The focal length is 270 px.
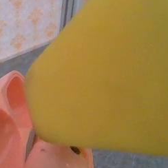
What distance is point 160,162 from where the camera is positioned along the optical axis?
521mm

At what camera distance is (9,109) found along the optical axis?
82 millimetres

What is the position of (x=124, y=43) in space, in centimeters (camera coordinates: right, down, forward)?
(0.6, -0.6, 4.1)

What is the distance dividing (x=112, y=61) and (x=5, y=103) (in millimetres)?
48

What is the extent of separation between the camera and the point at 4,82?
0.086 meters

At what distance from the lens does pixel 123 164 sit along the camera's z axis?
504 mm

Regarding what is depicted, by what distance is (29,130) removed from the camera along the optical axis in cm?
8.5

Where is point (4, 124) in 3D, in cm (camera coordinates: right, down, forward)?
(-2.3, 1.2, 7.5)

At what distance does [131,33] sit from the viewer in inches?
1.58

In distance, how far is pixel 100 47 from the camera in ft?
0.148

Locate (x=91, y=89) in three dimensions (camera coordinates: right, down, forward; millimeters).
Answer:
(1, 1, 47)

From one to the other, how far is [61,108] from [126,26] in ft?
0.064

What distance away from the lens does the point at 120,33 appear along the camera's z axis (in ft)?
0.137

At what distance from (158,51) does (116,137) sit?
0.015 m

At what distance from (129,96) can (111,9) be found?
0.014 meters

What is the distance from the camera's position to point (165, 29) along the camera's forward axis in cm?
3.7
